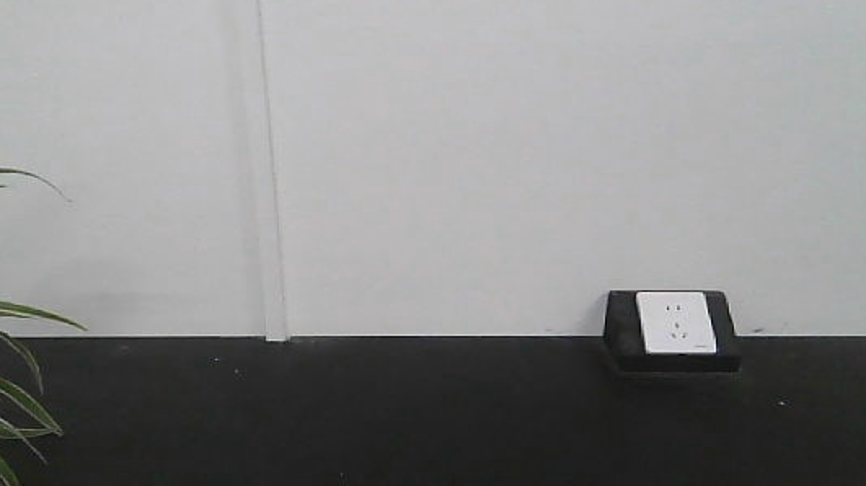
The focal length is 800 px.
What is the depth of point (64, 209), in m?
1.007
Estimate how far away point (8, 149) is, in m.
0.972
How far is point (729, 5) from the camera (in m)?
0.899
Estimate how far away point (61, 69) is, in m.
0.933
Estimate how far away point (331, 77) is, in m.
0.926
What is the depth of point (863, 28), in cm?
90.4
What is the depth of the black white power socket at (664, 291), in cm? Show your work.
Actual size ≈ 15.7 cm
Edges: (605, 291), (723, 291)
Apparent size = 723 − 605 = 118 px
Distance from the camera = focal length × actual size ÷ apparent size = 800 × 15.7 ÷ 118 = 106.4 cm
